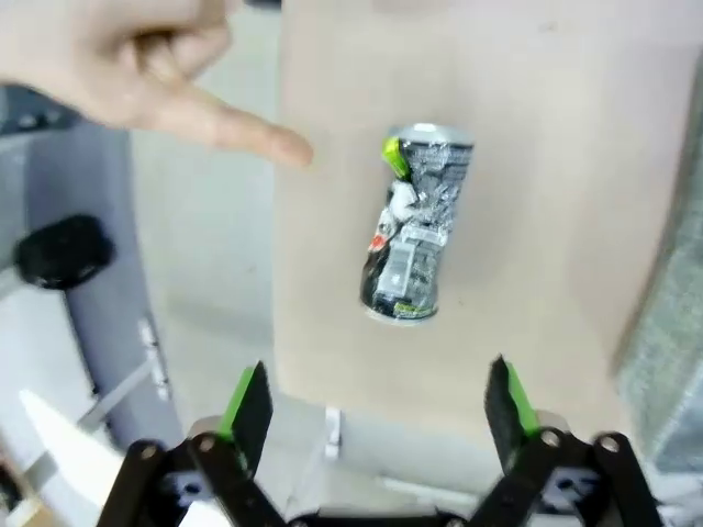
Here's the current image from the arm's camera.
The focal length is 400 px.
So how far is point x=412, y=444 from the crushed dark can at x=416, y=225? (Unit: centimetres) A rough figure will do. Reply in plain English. Between point x=412, y=444 and the crushed dark can at x=416, y=225, the distance is 158 centimeters.
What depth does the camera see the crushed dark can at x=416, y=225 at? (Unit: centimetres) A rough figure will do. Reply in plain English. The range from the camera to the crushed dark can at x=416, y=225 is 21 centimeters.
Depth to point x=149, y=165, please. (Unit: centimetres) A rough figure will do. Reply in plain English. Looking through the camera, point x=149, y=165 is about 132 centimeters away.
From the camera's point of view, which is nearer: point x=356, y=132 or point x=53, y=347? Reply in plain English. Of point x=356, y=132 and point x=53, y=347, nearest the camera position is point x=356, y=132.
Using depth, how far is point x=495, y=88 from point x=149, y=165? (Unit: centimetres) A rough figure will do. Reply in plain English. As the crow flies, point x=495, y=88 to point x=149, y=165 is 143 centimeters.
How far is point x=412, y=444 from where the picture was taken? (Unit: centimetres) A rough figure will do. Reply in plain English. The distance between the lens and point x=412, y=444 is 158 centimeters.
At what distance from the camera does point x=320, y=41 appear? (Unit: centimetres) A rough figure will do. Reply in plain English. Point x=320, y=41 appears at a camera distance of 22 centimeters.
